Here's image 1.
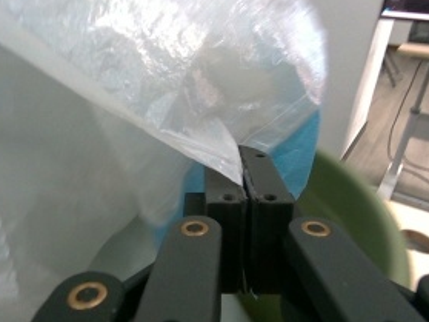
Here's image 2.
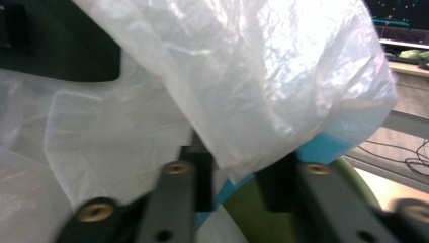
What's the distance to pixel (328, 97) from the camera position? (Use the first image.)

It's 5.8 feet away.

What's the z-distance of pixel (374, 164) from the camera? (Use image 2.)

The depth is 5.3 feet.

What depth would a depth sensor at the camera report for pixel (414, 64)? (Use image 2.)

The depth is 4.2 feet.

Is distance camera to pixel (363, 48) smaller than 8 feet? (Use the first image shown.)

yes

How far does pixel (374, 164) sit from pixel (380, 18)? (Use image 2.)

About 3.3 feet, straight-line.

